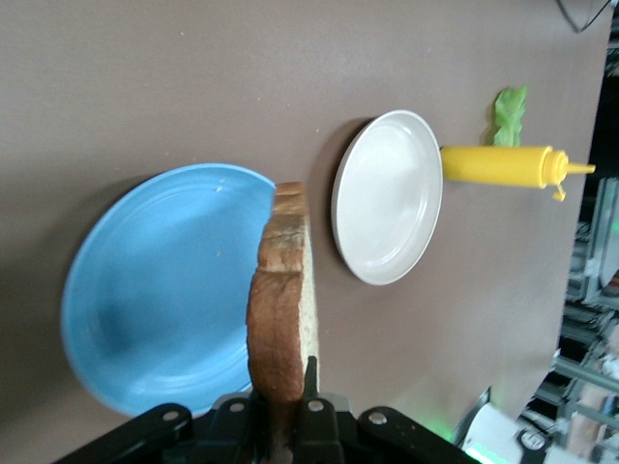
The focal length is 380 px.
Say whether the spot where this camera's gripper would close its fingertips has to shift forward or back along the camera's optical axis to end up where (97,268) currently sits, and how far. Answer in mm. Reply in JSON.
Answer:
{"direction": "forward", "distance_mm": 76}

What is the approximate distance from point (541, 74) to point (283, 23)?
0.668m

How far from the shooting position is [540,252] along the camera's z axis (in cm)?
98.4

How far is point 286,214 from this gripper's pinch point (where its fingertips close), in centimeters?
7.2

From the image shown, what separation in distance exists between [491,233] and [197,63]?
0.637 metres

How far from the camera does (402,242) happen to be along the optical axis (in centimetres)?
49.7

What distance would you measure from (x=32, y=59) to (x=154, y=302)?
16.9 cm

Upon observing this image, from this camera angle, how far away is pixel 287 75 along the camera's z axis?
333mm

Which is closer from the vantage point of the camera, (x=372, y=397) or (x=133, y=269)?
(x=133, y=269)

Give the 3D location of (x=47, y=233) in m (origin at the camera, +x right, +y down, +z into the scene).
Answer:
(-0.166, -0.002, 0.232)

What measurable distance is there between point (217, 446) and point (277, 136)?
285mm

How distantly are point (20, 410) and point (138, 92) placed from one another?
222 millimetres

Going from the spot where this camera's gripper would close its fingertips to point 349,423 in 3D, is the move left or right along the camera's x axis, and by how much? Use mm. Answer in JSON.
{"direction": "right", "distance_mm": 22}

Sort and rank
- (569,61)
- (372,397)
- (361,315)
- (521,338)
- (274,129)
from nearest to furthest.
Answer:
(274,129), (361,315), (372,397), (569,61), (521,338)

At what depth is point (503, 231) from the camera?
0.766 m

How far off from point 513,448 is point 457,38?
79.3 centimetres

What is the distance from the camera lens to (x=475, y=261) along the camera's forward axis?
0.696 metres

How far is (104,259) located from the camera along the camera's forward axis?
244 mm

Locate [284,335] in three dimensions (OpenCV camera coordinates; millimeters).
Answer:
(-9, 31, 116)

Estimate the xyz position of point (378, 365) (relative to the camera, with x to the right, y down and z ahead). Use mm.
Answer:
(93, 184, 528)

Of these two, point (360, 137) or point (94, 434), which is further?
point (360, 137)

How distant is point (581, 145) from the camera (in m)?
1.078

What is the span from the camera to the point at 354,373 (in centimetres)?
49.1

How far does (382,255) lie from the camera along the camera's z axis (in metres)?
0.472

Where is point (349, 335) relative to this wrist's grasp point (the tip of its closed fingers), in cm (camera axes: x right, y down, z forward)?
(5.6, 6.2, 30.3)

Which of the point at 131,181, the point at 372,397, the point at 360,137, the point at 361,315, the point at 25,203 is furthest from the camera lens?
the point at 372,397

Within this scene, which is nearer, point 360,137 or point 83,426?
point 83,426
